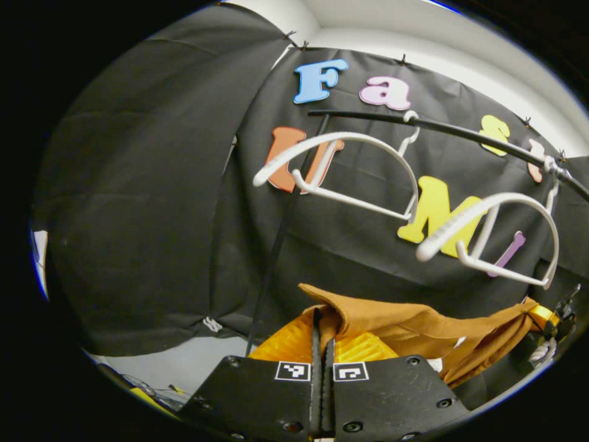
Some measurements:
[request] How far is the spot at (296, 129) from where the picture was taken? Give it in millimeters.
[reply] ~735 millimeters
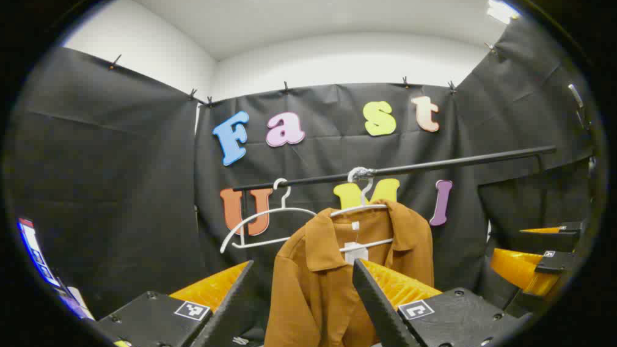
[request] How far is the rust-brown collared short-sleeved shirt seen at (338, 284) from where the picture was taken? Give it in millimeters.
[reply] ~334 millimeters
